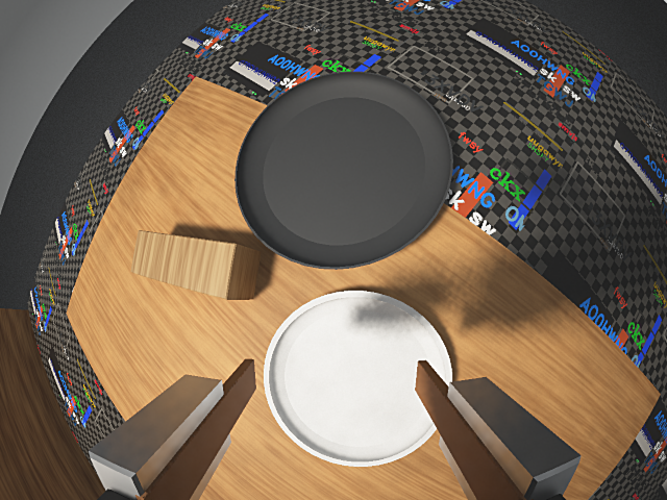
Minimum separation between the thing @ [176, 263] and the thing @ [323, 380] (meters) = 0.033
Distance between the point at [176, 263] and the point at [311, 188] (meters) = 0.119
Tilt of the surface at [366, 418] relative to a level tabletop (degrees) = 0
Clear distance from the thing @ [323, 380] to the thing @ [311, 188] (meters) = 0.015
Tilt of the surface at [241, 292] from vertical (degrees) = 0
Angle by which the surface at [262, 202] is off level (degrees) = 23
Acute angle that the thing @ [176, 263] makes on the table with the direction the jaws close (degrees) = 9
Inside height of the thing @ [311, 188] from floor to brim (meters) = 0.015
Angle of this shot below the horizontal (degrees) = 75
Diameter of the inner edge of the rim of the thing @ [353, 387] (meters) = 0.125
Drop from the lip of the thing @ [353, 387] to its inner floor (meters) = 0.009
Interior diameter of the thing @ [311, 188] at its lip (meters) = 0.166
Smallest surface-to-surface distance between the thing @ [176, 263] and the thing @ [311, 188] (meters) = 0.009
